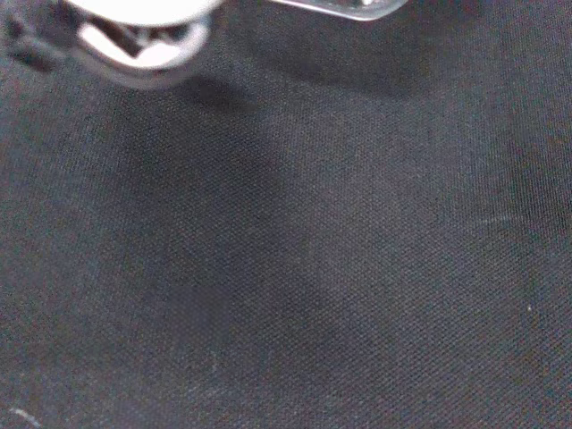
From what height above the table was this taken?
4.3 inches

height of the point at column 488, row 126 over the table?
0.0 inches

